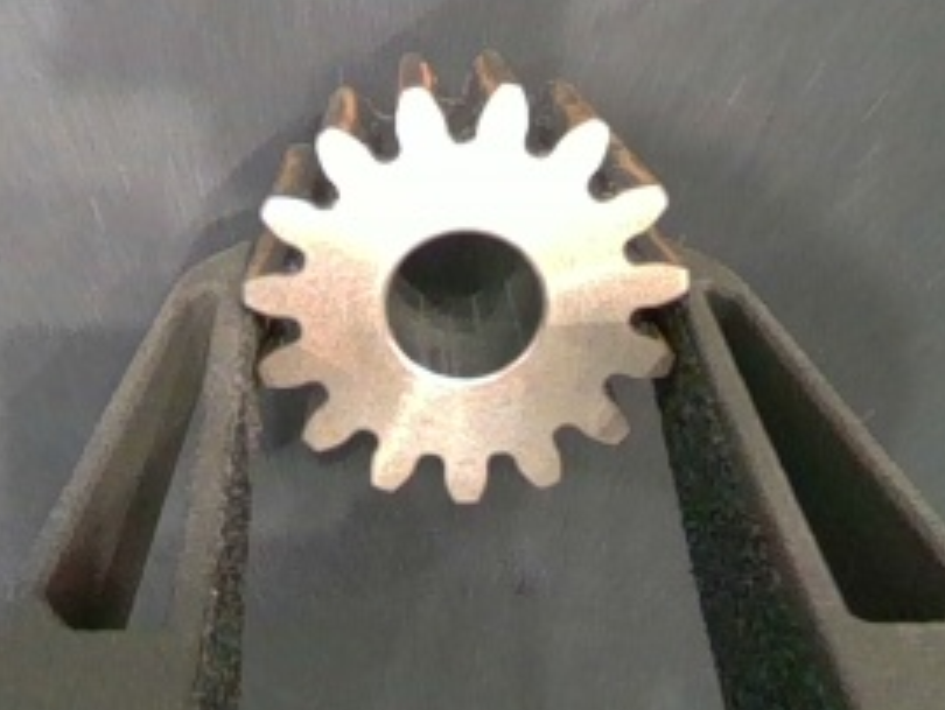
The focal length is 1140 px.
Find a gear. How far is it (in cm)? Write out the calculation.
Pixel: (456, 348)
Edge pixels: (373, 432), (583, 101)
Span in pixels = sqrt((583 - 373)**2 + (432 - 101)**2) = 392 px
Actual span ~ 3.9 cm
Depth = focal length * actual span / span in pixels = 1140 * 3.9 / 392 = 11.3 cm
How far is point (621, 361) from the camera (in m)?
0.11
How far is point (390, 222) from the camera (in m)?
0.11
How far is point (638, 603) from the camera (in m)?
0.16
